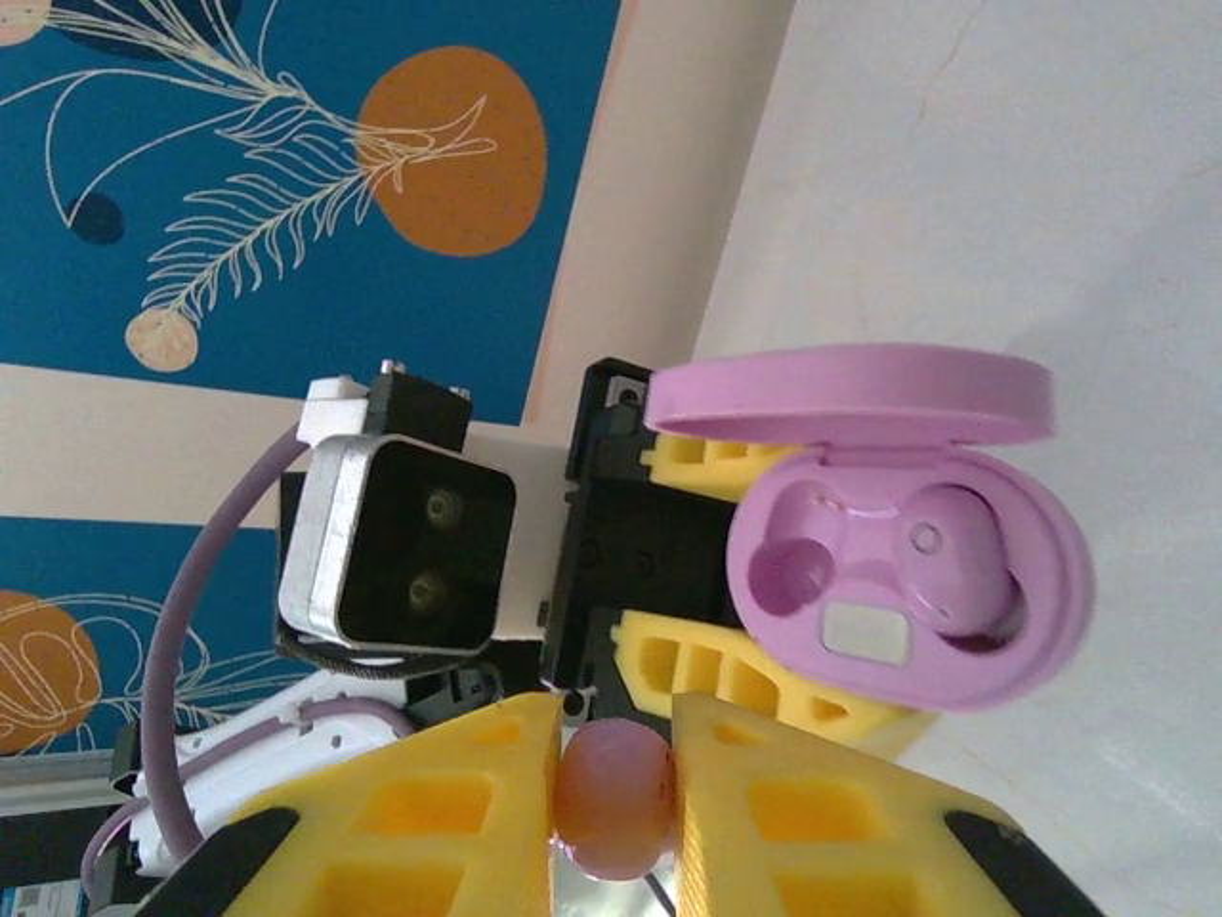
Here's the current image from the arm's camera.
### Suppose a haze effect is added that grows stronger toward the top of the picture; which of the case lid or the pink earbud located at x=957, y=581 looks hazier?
The case lid.

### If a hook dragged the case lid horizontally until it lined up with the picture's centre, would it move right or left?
Left.

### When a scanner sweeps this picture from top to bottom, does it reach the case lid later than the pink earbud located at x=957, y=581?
No.

